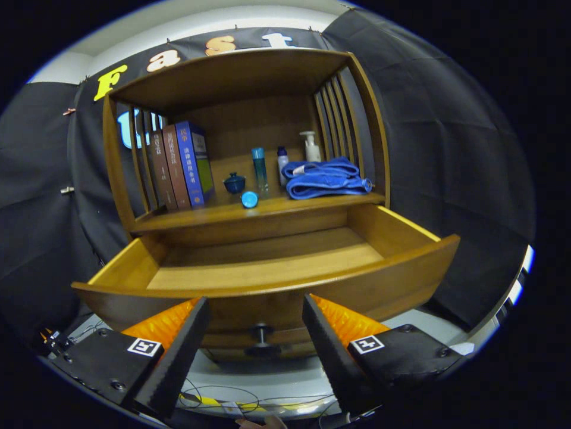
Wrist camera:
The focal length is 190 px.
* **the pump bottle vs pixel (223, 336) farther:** the pump bottle
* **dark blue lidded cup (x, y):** (234, 183)
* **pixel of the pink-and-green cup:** no pink-and-green cup visible
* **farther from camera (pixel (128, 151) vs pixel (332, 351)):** pixel (128, 151)
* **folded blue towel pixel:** (326, 177)
